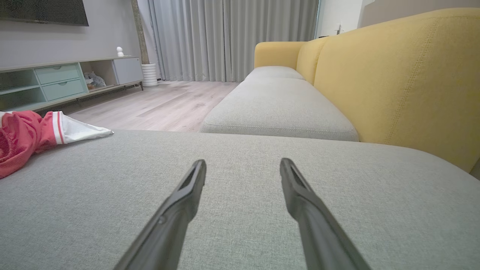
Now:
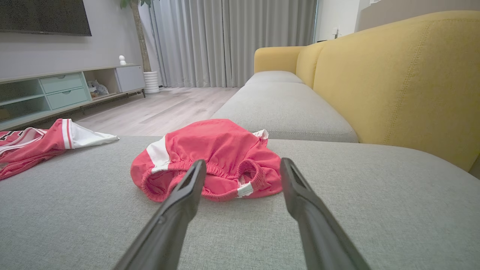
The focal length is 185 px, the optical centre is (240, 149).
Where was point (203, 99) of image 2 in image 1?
[202, 94]
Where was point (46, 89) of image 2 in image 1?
[41, 79]
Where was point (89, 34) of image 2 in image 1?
[86, 24]
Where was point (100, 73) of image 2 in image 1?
[97, 65]
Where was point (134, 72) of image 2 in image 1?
[132, 65]
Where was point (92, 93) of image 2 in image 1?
[89, 84]
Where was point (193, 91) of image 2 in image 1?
[192, 85]
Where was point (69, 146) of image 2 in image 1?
[61, 141]
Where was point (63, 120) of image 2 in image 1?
[54, 114]
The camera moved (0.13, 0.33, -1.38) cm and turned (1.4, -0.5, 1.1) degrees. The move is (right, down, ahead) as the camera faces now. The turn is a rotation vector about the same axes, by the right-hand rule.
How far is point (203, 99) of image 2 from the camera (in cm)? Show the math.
In image 1: (202, 94)
Lens distortion: small
With the camera's turn undone = (202, 94) rotated by (-1.4, 0.5, -1.1) degrees = (203, 100)
Disparity in y = 100 − 99 = 1 px, too small to triangulate
Depth ≈ 265.5 cm
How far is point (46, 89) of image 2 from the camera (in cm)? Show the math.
In image 1: (41, 79)
Lens distortion: too large to triangulate
Depth ≈ 160.2 cm
